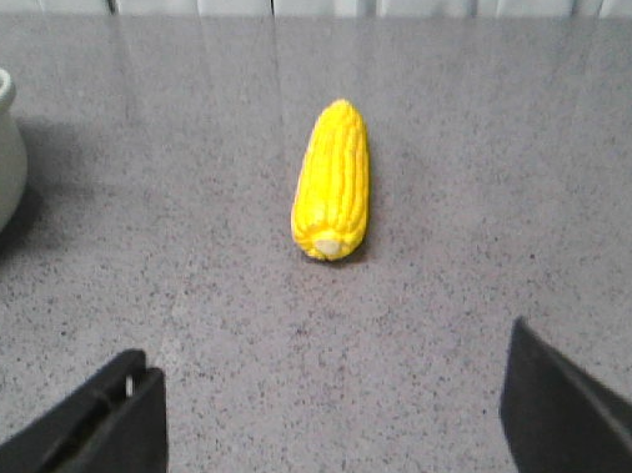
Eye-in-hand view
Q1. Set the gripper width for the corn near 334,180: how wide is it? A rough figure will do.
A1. Approx. 5 cm

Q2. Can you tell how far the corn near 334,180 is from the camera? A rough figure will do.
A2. Approx. 42 cm

